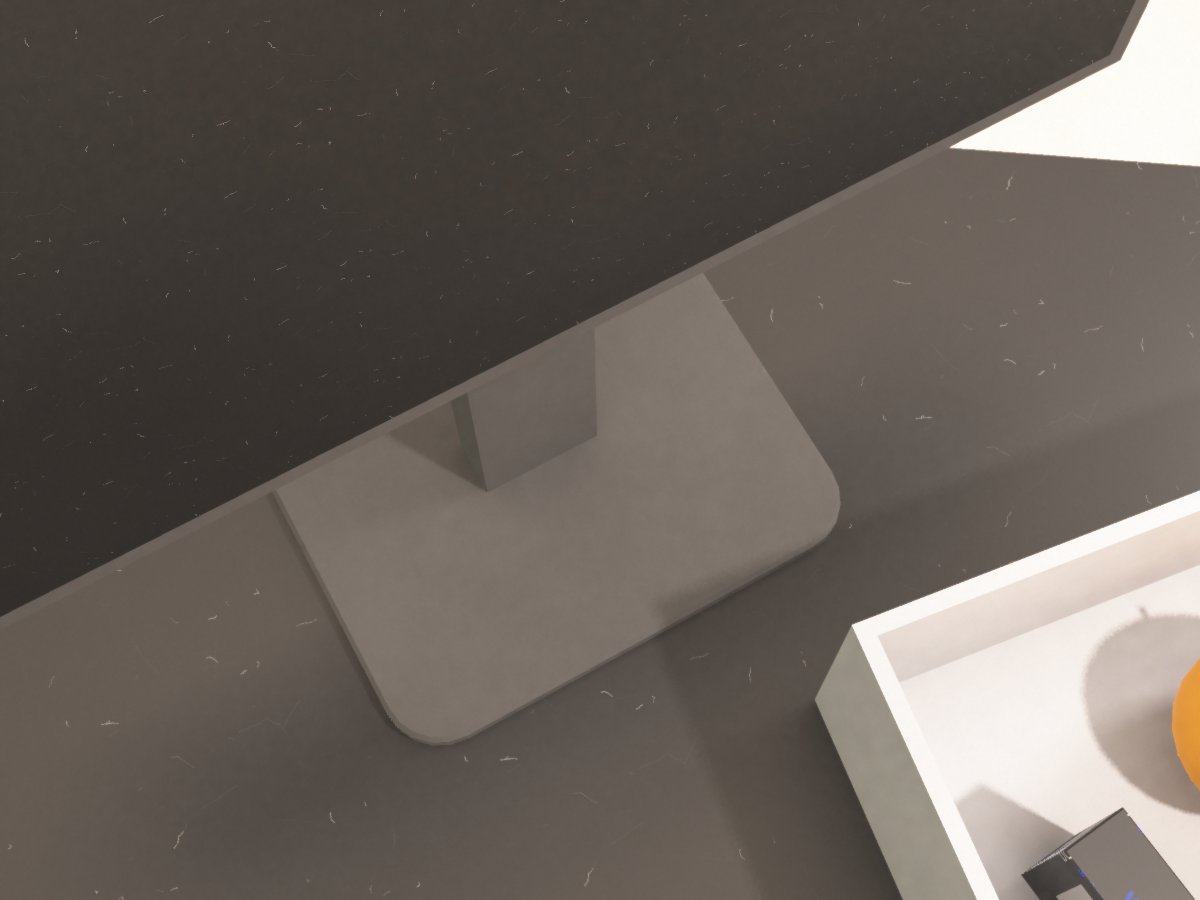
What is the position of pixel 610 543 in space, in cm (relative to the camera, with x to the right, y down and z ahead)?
(0.5, 4.1, 73.6)

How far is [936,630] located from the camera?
643mm

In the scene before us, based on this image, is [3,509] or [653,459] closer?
[3,509]

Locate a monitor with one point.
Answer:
(435, 257)

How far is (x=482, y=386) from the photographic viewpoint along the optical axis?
643 mm

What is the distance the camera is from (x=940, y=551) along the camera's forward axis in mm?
744

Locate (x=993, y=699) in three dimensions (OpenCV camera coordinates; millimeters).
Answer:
(166, 105, 717)

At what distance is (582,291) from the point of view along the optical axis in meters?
0.591

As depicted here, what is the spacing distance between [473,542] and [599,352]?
0.346ft

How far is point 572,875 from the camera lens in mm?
695

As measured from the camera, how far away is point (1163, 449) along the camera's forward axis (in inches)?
29.95

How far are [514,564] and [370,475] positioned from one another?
76 millimetres

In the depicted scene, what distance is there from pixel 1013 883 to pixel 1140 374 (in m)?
0.240

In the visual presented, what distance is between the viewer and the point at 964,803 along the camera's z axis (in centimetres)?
70.2

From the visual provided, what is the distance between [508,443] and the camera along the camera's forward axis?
70.7cm

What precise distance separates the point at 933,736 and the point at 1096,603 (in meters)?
0.092

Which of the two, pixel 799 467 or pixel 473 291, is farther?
pixel 799 467

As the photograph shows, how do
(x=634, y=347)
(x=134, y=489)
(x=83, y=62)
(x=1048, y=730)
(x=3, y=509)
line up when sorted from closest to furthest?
(x=83, y=62) < (x=3, y=509) < (x=134, y=489) < (x=1048, y=730) < (x=634, y=347)
